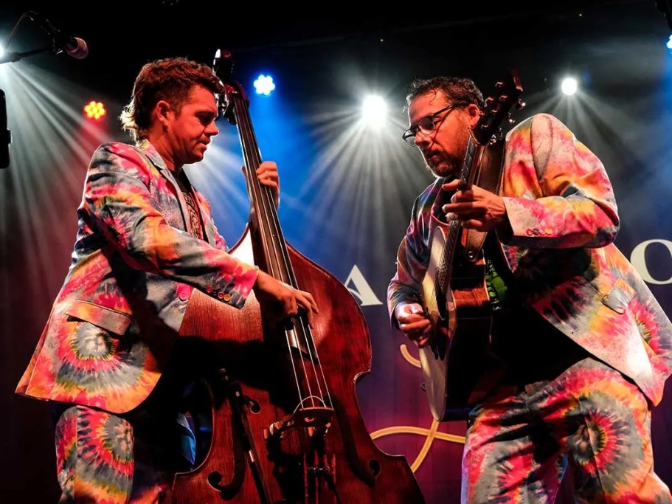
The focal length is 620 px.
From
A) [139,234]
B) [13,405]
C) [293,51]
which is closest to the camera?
[139,234]

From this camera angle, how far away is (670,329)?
92.8 inches

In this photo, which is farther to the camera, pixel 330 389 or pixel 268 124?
pixel 268 124

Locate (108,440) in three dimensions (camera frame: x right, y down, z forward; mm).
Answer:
(-714, 589, 1917)

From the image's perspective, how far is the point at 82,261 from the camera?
2.17 meters

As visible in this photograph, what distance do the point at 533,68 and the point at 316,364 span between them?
15.4 ft

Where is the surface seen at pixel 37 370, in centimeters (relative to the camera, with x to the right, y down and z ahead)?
(-96, 38, 196)

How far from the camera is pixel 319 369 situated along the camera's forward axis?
224 centimetres

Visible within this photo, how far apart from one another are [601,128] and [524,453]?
421 cm

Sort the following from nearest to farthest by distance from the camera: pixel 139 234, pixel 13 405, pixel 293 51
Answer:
1. pixel 139 234
2. pixel 13 405
3. pixel 293 51

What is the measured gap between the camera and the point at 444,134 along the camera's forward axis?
8.99ft

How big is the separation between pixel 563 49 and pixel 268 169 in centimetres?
429

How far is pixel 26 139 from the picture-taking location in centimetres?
589

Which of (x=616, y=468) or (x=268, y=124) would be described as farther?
(x=268, y=124)

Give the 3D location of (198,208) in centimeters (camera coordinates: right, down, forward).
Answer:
(-59, -19, 264)

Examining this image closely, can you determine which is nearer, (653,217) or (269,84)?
(653,217)

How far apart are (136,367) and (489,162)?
1452 millimetres

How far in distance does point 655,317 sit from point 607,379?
1.41 ft

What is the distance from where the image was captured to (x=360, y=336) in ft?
7.95

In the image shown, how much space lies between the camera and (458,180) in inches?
81.1

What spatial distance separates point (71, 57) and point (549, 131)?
5313 millimetres

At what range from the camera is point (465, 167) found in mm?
2150

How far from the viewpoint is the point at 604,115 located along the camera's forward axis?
5696 millimetres
